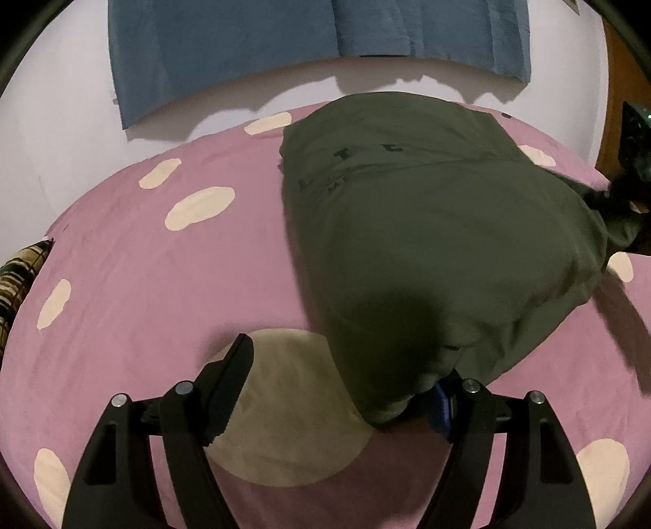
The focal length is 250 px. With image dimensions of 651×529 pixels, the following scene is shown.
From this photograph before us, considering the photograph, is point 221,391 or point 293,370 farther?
point 293,370

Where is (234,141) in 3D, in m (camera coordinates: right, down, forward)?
(-0.183, -0.251, 0.410)

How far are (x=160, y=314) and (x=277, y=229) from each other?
0.131 m

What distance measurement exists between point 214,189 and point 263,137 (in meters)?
0.174

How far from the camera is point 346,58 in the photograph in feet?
1.795

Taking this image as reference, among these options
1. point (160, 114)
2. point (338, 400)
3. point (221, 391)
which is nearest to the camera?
point (221, 391)

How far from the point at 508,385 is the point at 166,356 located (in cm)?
22.3

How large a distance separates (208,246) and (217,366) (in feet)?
0.552

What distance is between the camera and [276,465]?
0.313 feet

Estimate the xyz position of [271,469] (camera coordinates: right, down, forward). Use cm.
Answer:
(-2.9, 9.9, 9.4)

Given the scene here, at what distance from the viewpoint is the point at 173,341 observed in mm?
154

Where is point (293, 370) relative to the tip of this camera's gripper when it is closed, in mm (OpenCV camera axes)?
(-19, 19, -3)

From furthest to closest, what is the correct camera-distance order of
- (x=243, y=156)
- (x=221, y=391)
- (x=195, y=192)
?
(x=243, y=156) → (x=195, y=192) → (x=221, y=391)

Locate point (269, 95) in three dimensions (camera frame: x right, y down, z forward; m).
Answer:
(-0.180, -0.530, 0.599)

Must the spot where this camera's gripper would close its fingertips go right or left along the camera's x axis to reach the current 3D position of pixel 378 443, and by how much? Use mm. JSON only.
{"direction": "right", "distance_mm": 24}

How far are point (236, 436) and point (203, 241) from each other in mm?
188

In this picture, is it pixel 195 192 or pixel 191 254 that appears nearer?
pixel 191 254

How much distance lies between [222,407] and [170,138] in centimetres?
85.9

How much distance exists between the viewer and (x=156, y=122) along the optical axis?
546 millimetres

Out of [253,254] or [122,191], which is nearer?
[253,254]

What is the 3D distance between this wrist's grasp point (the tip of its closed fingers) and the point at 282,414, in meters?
0.049

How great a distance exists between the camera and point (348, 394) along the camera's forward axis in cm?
11.3

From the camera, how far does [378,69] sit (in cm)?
58.2

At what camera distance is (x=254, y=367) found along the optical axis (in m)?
0.132

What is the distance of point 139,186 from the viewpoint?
0.361 m

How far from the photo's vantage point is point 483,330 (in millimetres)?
73

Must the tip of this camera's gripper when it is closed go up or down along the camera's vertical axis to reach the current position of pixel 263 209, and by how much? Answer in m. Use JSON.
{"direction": "up", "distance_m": 0.100}
